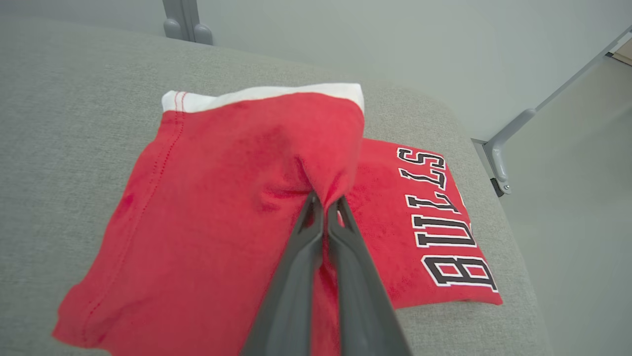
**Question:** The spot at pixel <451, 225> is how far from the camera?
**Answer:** 21.0 cm

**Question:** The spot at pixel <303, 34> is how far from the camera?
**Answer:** 59.0 cm

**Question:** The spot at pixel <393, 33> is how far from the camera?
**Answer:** 58.3 cm

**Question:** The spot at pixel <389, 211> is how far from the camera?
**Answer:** 20.7 cm

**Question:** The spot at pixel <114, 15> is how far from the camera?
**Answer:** 54.5 cm

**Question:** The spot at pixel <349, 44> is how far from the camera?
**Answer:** 60.9 cm

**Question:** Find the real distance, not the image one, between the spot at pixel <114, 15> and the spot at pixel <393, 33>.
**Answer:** 66.2 cm

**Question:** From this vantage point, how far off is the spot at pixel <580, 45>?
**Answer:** 58.2 cm

